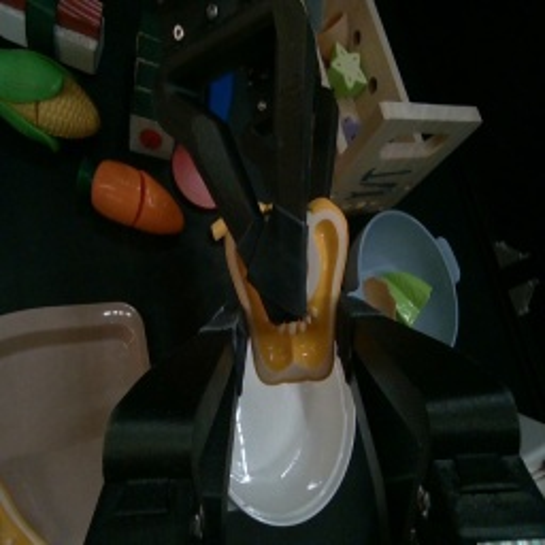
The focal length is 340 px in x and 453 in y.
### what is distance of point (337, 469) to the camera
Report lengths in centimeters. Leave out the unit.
25.0

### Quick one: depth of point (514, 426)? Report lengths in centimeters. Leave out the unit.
7.0

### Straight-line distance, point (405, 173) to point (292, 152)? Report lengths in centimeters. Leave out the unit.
27.3

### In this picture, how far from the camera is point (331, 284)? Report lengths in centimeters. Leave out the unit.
13.1

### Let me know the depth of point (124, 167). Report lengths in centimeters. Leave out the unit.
28.7

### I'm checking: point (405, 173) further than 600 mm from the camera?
no

